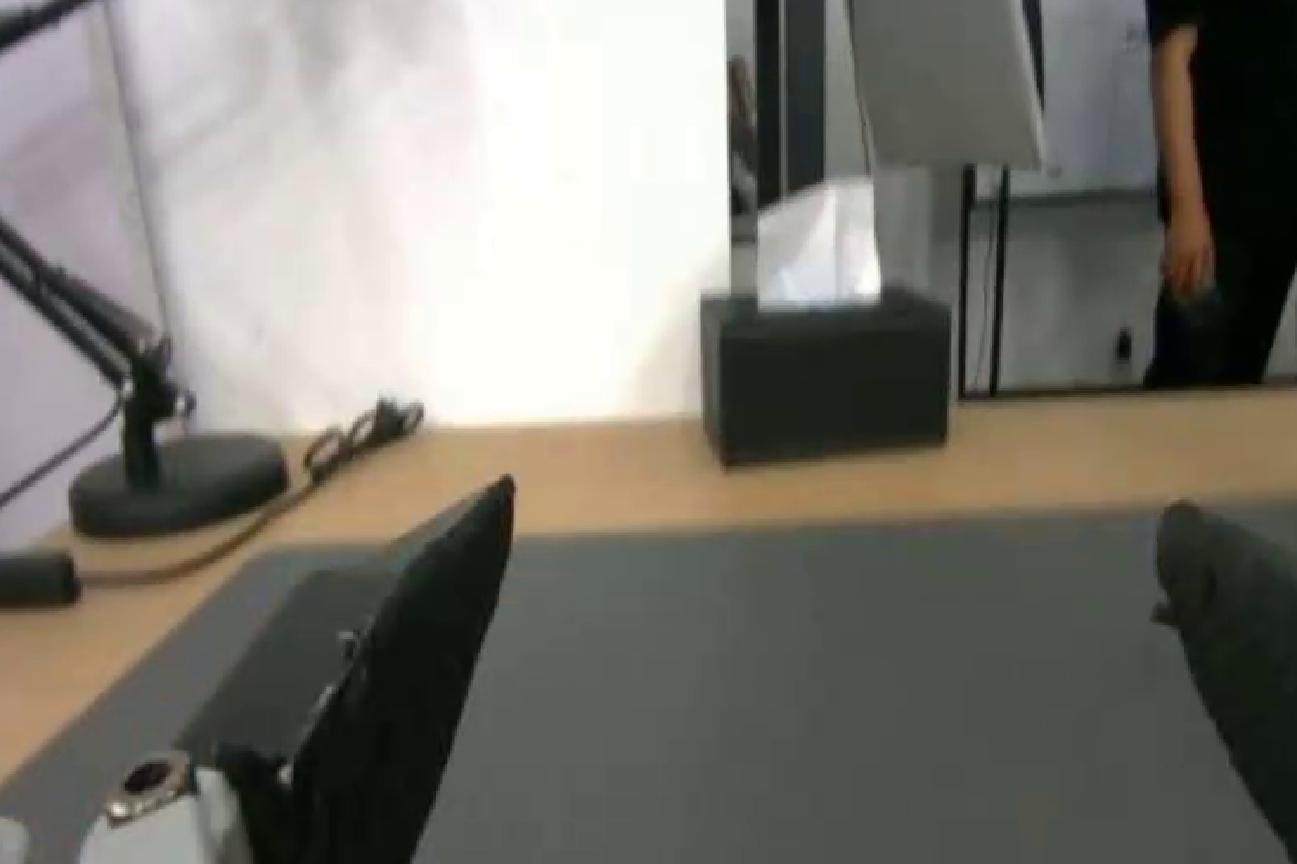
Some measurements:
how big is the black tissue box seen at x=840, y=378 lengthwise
About 20.9 cm.

